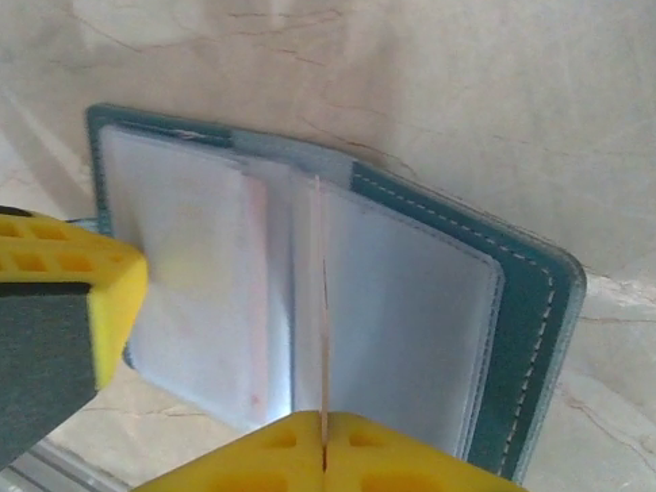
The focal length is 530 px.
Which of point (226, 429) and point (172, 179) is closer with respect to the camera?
point (172, 179)

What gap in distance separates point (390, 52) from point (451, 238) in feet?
0.145

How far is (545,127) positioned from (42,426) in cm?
14.2

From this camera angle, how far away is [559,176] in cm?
11.1

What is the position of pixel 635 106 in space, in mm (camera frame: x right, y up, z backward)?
(57, 26, -100)

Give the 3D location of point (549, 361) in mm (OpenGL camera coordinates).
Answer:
(51, -26, -123)

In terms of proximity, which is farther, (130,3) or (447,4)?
(130,3)

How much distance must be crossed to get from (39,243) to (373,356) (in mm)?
96

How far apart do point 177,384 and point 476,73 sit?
14.3 cm

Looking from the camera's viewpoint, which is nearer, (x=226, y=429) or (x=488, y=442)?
(x=488, y=442)

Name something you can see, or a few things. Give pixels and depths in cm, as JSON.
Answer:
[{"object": "holder", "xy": [536, 321], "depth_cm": 12.0}, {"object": "thin pale leaf", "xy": [323, 310], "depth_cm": 14.7}, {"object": "table", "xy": [539, 64], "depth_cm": 10.5}]

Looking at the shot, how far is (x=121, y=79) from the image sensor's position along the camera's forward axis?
0.160m

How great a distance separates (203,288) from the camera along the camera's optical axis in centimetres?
16.2

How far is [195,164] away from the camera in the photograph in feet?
0.482

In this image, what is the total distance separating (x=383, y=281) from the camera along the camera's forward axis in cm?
13.4

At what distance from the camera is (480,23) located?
107 millimetres

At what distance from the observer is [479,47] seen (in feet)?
0.356

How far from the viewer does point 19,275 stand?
12.5 cm
